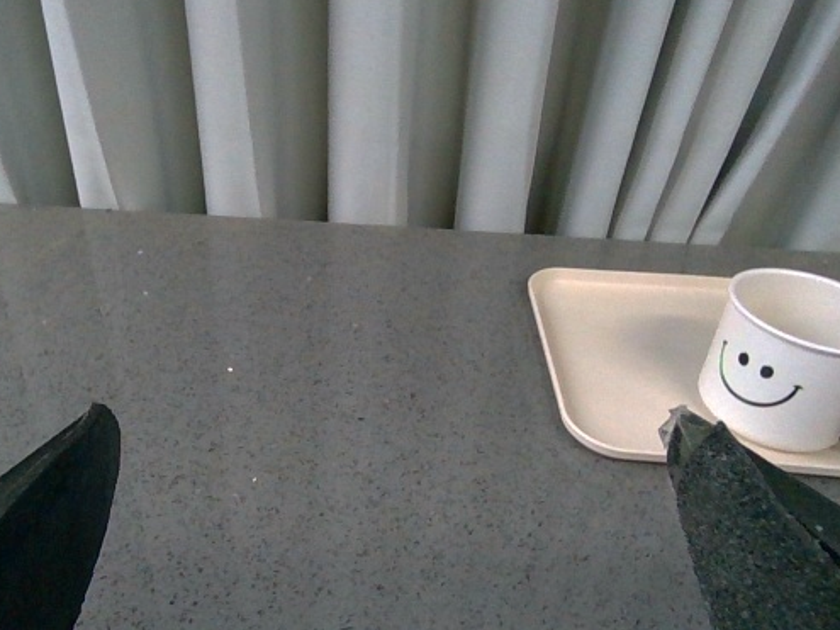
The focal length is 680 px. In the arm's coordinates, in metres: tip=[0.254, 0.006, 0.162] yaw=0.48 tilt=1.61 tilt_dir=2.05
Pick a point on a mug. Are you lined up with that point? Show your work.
Mug: pixel (789, 365)
Spot straight below the gripper: below the image
Offset right in the image ≈ 0.262 m
Offset up in the image ≈ 0.241 m
Image right, in the arm's axes = (cos(yaw), sin(yaw)) = (cos(0.48), sin(0.48)) = (0.887, 0.462)
Image up, in the arm's axes = (-sin(yaw), cos(yaw)) = (-0.462, 0.887)
Move = offset right × image right + offset up × image up = 0.262 × (0.887, 0.462) + 0.241 × (-0.462, 0.887) = (0.121, 0.335) m
Goal = tip + move = (0.254, 0.006) + (0.121, 0.335) = (0.375, 0.341) m
Length of the move = √(0.121² + 0.335²) = 0.356 m
Lined up (within 0.02 m)? 0.356 ≥ 0.02, so no
